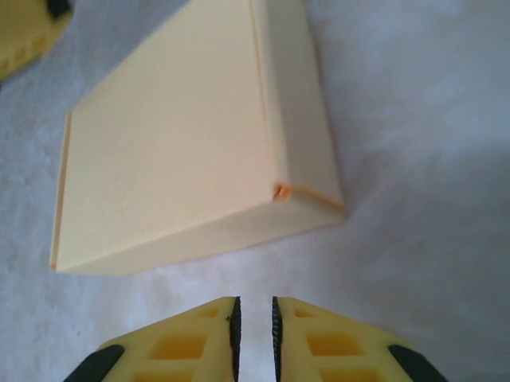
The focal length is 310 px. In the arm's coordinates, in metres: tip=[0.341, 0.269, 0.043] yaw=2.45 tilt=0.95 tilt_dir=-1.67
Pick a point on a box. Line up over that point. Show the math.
Box: at (199, 154)
Spot straight below the gripper: (310, 307)
Offset right in the picture: about -0.015 m
Offset up in the picture: about 0.051 m
Picture right, in the arm's axes = (cos(yaw), sin(yaw)) = (cos(2.45), sin(2.45)) = (-0.770, 0.638)
Picture up, in the arm's axes = (-sin(yaw), cos(yaw)) = (-0.638, -0.770)
Move = offset right * picture right + offset up * picture up = -0.015 * (-0.770, 0.638) + 0.051 * (-0.638, -0.770) = (-0.021, -0.049) m
Target = tip + move = (0.341, 0.269) + (-0.021, -0.049) = (0.320, 0.220) m
Distance to move = sqrt((-0.021)^2 + (-0.049)^2) = 0.053 m
Lined up already (within 0.02 m)? 0.053 >= 0.02, so no
